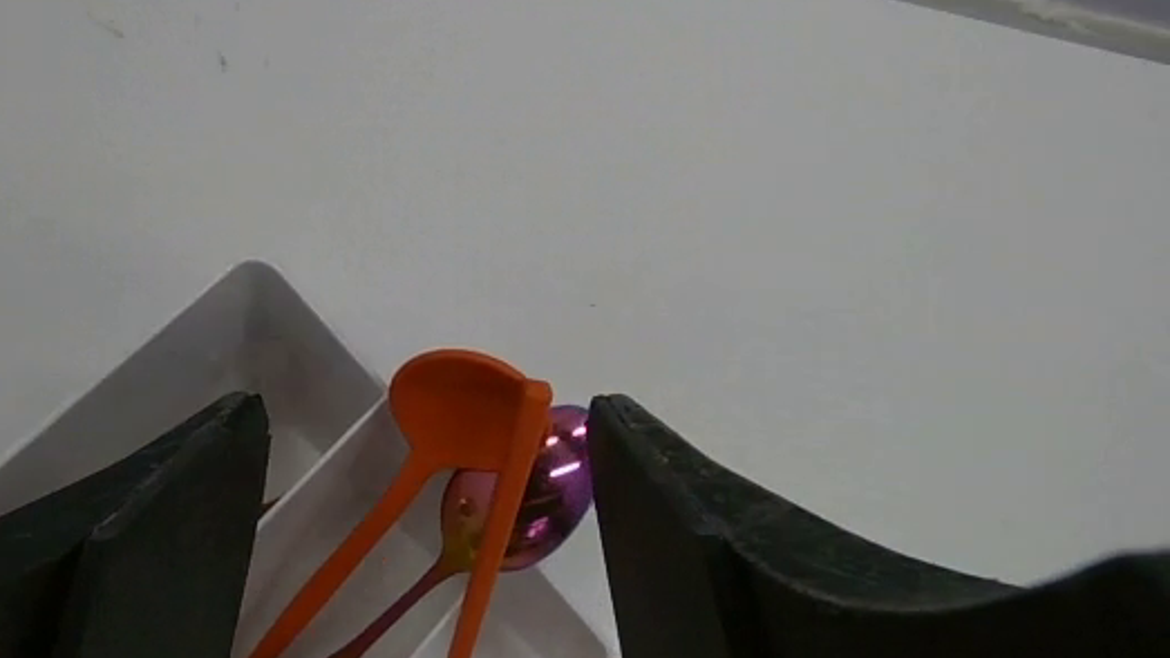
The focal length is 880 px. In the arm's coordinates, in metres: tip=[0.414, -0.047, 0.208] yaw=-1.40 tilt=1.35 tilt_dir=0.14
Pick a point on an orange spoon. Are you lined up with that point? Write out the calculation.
Orange spoon: at (466, 408)
Where the gripper would land if it went straight down: (380, 590)
Offset right in the picture ~ 0.015 m
Offset up in the picture ~ 0.023 m
Picture right, in the arm's axes = (cos(yaw), sin(yaw)) = (cos(-1.40), sin(-1.40)) = (0.170, -0.985)
Picture up, in the arm's axes = (-sin(yaw), cos(yaw)) = (0.985, 0.170)
Move = offset right * picture right + offset up * picture up = 0.015 * (0.170, -0.985) + 0.023 * (0.985, 0.170) = (0.025, -0.011) m
Target = tip + move = (0.414, -0.047) + (0.025, -0.011) = (0.439, -0.058) m
Distance to move = sqrt(0.025**2 + (-0.011)**2) = 0.027 m
Lined up (within 0.02 m)? 0.027 >= 0.02, so no
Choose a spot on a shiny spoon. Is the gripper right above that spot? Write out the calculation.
Shiny spoon: at (555, 502)
Where the gripper would land if it went straight down: (380, 590)
Offset right in the picture ~ 0.041 m
Offset up in the picture ~ 0.006 m
Picture right, in the arm's axes = (cos(yaw), sin(yaw)) = (cos(-1.40), sin(-1.40)) = (0.170, -0.985)
Picture up, in the arm's axes = (-sin(yaw), cos(yaw)) = (0.985, 0.170)
Move = offset right * picture right + offset up * picture up = 0.041 * (0.170, -0.985) + 0.006 * (0.985, 0.170) = (0.013, -0.039) m
Target = tip + move = (0.414, -0.047) + (0.013, -0.039) = (0.427, -0.086) m
Distance to move = sqrt(0.013**2 + (-0.039)**2) = 0.041 m
Lined up (within 0.02 m)? 0.041 >= 0.02, so no
